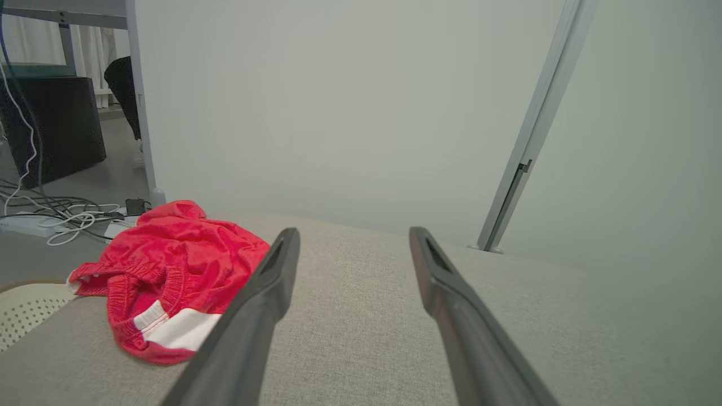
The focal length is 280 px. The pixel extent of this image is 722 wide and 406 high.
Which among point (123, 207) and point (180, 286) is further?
point (123, 207)

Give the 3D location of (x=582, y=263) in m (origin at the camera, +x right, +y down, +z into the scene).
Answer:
(0.642, 0.138, 0.784)

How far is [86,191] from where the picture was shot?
1.264 metres

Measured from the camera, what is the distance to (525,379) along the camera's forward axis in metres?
0.053

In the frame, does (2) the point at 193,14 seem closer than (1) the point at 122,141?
Yes

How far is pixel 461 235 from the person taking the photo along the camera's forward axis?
78.8 centimetres

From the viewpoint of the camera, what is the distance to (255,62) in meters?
0.654

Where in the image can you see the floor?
[28, 254]

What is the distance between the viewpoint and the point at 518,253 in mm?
802

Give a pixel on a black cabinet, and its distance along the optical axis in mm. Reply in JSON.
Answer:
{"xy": [56, 124], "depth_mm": 1172}

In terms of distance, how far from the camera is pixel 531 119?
25.71 inches

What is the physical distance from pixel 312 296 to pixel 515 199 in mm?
650

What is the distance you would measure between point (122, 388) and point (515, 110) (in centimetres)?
80.0

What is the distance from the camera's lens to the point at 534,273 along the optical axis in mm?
441

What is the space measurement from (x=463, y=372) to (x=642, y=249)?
103.1 centimetres

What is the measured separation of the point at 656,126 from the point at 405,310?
79.3cm

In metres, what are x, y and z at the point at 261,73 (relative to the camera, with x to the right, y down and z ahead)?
(-0.240, -0.345, 0.663)

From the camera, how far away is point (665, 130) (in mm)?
623

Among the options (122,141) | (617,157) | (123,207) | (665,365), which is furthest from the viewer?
(122,141)
